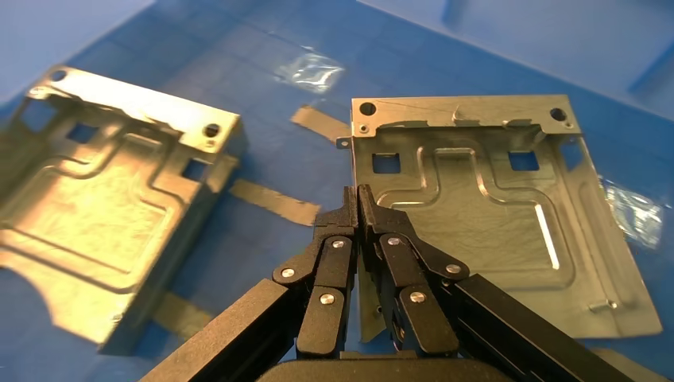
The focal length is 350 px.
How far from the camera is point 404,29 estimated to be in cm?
28.5

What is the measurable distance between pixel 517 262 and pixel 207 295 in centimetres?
16.0

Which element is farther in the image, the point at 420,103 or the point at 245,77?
the point at 245,77

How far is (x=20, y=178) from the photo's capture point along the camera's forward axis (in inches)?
7.63

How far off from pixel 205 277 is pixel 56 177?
4.15 inches

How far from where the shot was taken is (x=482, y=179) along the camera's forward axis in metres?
0.19

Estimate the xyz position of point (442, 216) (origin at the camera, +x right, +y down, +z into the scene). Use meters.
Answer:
(0.054, 0.011, 0.180)

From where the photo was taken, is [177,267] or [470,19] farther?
[470,19]

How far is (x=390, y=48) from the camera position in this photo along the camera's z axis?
27.5 cm

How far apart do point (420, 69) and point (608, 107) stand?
144 mm

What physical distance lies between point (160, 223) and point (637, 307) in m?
0.23

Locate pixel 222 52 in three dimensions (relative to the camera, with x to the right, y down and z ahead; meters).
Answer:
(-0.088, -0.107, 0.261)

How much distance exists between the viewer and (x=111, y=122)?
0.699 ft

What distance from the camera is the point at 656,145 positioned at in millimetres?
240

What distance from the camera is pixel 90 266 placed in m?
0.17

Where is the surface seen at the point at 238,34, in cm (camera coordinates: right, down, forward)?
(-7.9, -12.5, 26.9)

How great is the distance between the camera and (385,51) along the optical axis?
0.27 meters

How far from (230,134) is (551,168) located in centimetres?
17.8

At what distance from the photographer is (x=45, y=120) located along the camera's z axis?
20.2 cm

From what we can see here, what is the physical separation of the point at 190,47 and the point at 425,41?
0.18m

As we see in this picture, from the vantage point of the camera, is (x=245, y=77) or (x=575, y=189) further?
(x=245, y=77)
